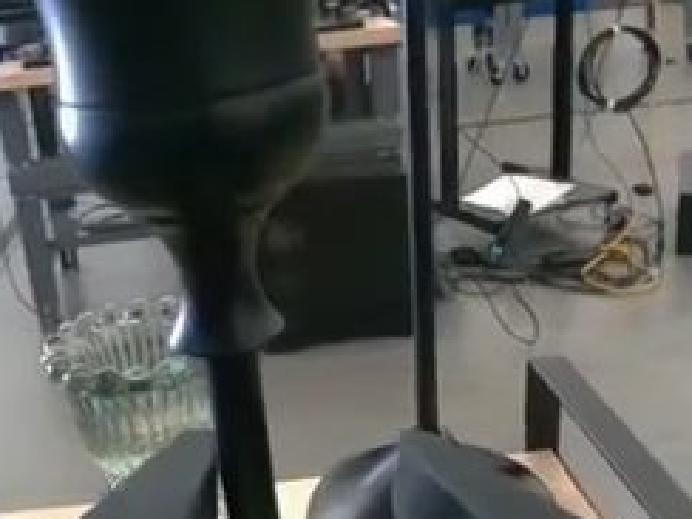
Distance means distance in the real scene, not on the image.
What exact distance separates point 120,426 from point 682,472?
2044 mm

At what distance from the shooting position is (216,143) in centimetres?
8.6

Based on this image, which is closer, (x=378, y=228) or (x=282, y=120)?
(x=282, y=120)

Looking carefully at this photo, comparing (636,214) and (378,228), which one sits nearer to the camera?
(378,228)

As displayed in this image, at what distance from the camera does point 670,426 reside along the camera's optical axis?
2.20 m

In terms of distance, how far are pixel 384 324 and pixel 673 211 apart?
126.5 cm

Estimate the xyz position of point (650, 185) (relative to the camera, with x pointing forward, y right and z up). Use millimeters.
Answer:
(3491, 1079, 259)

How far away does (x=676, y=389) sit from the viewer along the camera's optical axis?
7.726 ft

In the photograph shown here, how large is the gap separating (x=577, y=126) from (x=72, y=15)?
4.29 m

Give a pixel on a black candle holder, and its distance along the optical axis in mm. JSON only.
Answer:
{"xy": [165, 49], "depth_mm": 83}

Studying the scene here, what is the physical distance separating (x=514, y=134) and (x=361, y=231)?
5.408ft

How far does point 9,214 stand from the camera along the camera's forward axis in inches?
161.92

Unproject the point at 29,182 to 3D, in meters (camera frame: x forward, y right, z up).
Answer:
(2.708, -0.963, 0.233)

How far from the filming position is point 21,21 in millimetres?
2818

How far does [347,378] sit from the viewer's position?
2.49 m

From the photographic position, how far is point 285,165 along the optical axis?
91 millimetres

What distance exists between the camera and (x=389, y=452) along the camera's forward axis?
0.26 meters

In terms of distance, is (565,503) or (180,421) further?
(565,503)
